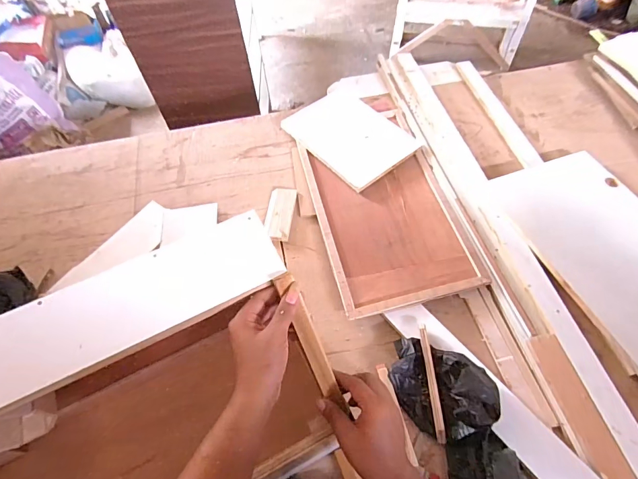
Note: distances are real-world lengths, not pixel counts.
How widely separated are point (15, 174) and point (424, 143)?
1118 millimetres

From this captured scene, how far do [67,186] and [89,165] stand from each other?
0.289ft

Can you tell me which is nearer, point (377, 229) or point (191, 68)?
point (377, 229)

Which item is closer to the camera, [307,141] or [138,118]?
[307,141]

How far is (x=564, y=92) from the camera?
3.789 feet

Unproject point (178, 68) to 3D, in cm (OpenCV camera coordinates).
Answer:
(-56.7, -68.7, 151.4)

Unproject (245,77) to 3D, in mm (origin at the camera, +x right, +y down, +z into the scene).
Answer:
(-308, -679, 1571)

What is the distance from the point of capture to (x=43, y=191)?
3.293 ft

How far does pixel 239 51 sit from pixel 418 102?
79.8 centimetres

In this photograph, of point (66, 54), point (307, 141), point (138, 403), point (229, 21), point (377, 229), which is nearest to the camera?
point (138, 403)

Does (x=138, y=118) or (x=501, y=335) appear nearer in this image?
(x=501, y=335)

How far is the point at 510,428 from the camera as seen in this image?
2.159 ft

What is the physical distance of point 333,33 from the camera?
247.4 cm

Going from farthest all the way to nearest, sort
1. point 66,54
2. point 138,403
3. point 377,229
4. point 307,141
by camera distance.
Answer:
1. point 66,54
2. point 307,141
3. point 377,229
4. point 138,403

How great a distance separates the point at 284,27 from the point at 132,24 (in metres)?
1.34

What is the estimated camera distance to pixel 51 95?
1.89m

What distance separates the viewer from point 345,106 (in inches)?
43.85

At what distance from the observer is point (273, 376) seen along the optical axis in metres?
0.42

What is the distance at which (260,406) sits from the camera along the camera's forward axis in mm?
409

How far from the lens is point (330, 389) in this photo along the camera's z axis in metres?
0.49

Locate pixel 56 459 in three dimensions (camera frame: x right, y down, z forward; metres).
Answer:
(-0.458, 0.384, 0.655)

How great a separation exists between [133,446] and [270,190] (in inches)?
25.32

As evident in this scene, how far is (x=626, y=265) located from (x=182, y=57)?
1.61 meters
